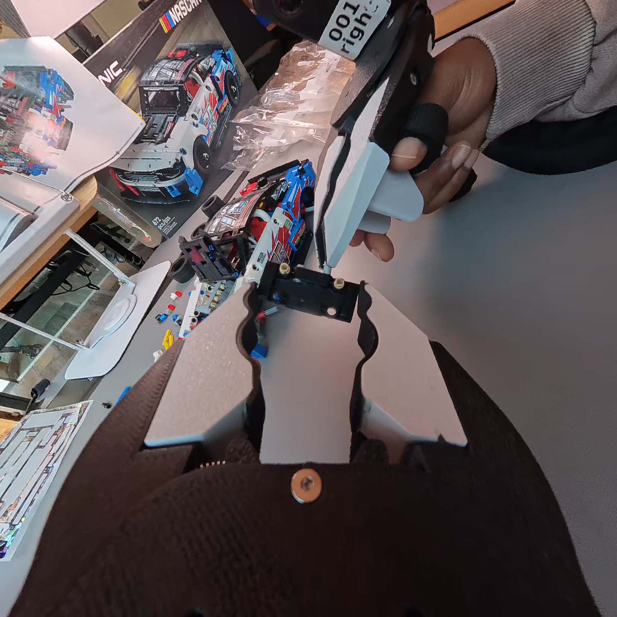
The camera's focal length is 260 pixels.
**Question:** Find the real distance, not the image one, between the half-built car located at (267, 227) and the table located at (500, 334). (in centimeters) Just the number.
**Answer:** 22.4

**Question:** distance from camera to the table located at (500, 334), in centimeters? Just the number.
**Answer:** 15.8

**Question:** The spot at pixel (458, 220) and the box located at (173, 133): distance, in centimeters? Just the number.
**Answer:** 55.8

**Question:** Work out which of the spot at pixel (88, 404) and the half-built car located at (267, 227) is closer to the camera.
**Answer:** half-built car located at (267, 227)

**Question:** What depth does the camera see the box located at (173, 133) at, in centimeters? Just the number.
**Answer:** 51.0

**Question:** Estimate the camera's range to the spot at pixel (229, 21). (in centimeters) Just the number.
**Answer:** 107.3

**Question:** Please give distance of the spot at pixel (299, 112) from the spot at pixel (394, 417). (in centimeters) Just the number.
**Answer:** 53.1

